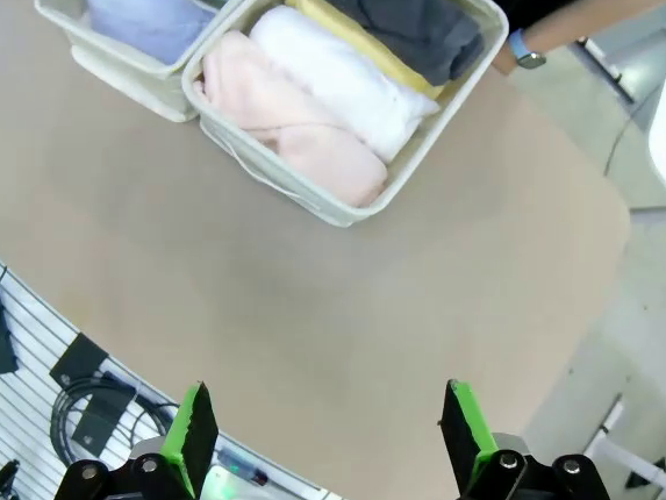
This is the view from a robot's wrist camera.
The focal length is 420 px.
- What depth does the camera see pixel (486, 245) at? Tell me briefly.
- The z-distance from the camera to pixel (486, 245) is 0.516 metres.
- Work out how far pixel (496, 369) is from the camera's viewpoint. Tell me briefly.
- The camera sees pixel (496, 369) at a depth of 0.521 metres.
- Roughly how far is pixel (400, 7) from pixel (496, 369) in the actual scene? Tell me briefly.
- Pixel (400, 7) and pixel (496, 369) sit about 0.451 metres from each other.
